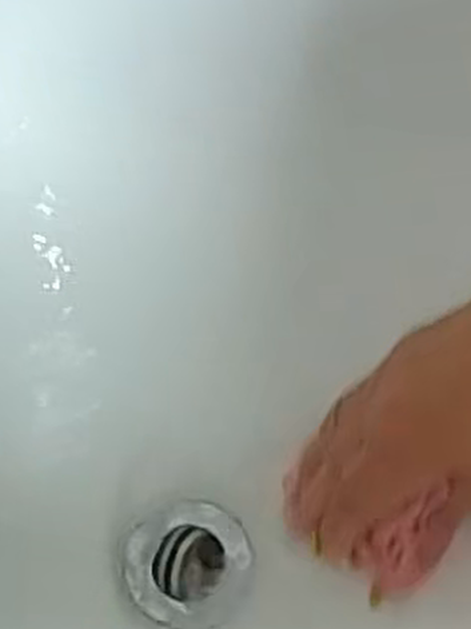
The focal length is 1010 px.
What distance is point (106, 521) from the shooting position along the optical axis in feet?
1.555

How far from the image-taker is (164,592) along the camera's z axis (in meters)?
0.464

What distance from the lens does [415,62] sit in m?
0.500

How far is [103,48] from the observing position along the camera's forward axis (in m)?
0.511

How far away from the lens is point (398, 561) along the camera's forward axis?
1.373ft

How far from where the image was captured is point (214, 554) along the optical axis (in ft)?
1.556

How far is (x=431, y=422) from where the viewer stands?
1.262 ft
